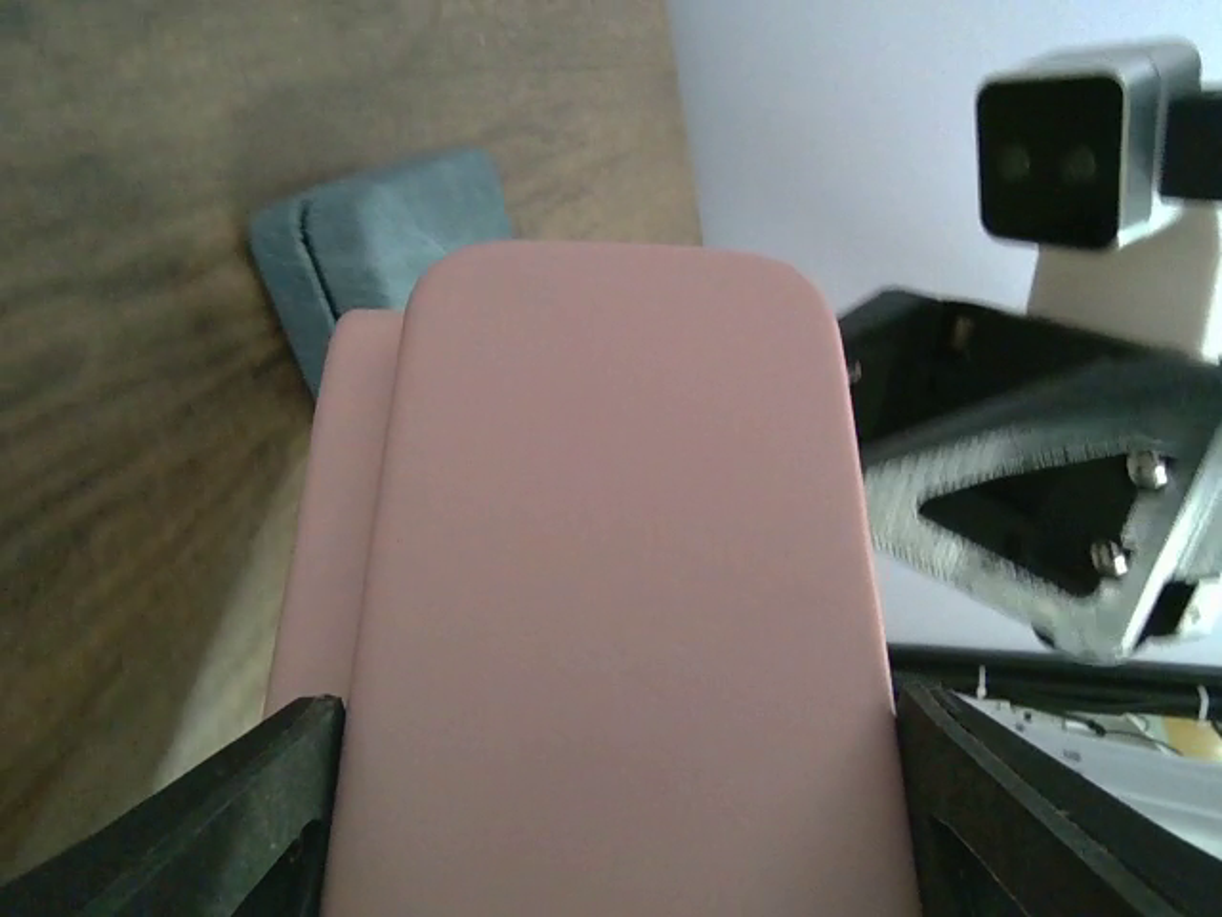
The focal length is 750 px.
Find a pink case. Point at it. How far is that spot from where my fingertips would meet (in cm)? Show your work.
Where the fingertips would meet: pixel (623, 737), depth ≈ 9.5 cm
Pink case: pixel (617, 688), depth ≈ 9.2 cm
Forward = object depth − fingertip depth = 9.2 − 9.5 = -0.3 cm
Right of the fingertips ≈ -0.1 cm
Down from the fingertips ≈ -0.7 cm
Distance = √(forward² + right² + down²) = √((-0.3)² + (-0.1)² + (-0.7)²) = 0.8 cm
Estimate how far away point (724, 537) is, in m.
0.102
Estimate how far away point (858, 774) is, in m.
0.089
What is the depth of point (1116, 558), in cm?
16.0
